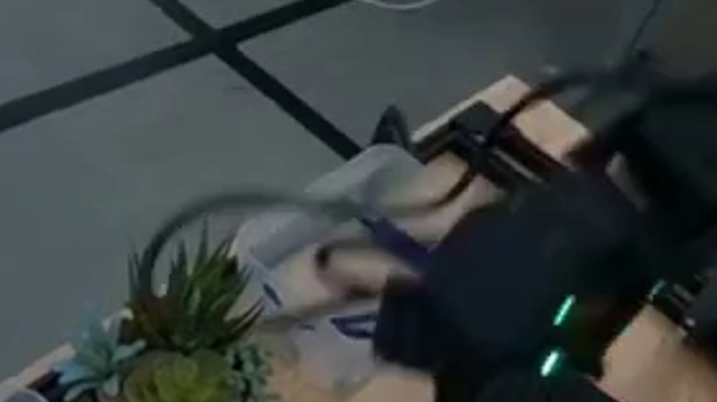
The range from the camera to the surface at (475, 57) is 2.7 meters.
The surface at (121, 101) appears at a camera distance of 2.2 meters.
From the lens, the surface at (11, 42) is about 2.2 meters away.
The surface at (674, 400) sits 0.7 meters from the camera.
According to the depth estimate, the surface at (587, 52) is 2.9 meters from the camera.
